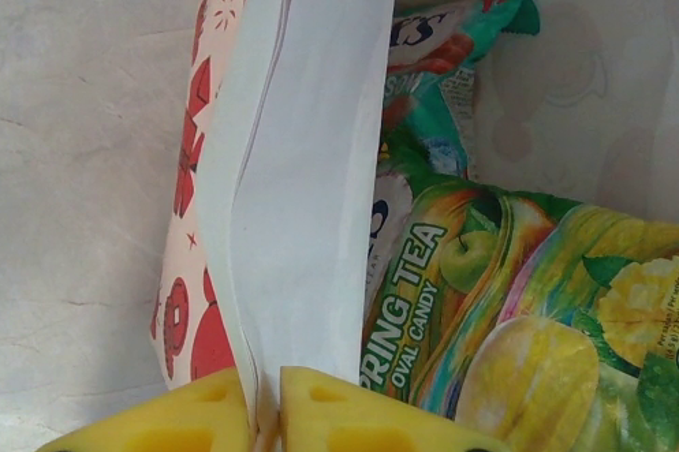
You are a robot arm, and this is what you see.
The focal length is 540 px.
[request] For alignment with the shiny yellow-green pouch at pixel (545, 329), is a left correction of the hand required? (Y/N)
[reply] N.
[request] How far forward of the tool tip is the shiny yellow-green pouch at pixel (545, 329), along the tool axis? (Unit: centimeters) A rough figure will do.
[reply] That'd be 5 centimeters.
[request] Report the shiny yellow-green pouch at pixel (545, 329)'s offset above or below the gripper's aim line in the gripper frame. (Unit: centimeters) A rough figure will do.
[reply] Move 3 centimeters down.
